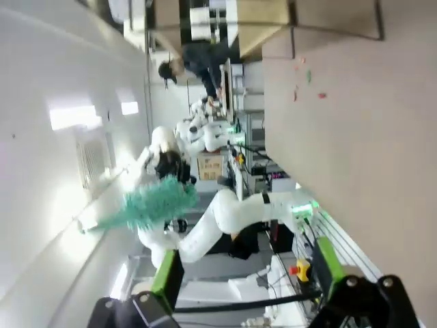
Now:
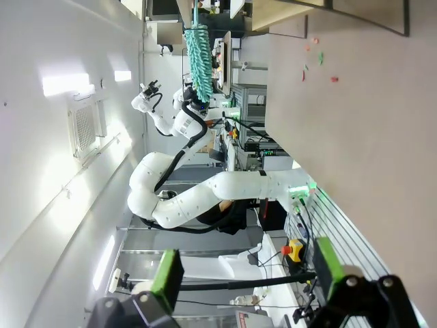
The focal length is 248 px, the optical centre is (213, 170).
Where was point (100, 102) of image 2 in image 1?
[108, 135]
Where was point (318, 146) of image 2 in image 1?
[313, 163]
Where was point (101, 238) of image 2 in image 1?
[113, 266]
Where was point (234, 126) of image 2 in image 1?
[240, 152]
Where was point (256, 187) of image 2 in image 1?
[259, 208]
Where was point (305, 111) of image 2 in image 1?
[299, 130]
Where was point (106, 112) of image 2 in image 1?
[115, 144]
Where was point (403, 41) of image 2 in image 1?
[380, 47]
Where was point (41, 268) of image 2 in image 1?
[53, 296]
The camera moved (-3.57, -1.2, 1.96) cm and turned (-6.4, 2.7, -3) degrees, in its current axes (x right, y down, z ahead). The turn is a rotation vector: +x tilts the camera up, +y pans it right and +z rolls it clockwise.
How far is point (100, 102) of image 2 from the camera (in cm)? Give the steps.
Match in image 1: (108, 135)
Lens distortion: too large to triangulate
Depth ≈ 296.2 cm
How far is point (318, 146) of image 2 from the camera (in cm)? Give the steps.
Match in image 1: (313, 163)
Lens distortion: too large to triangulate
Depth ≈ 59.1 cm
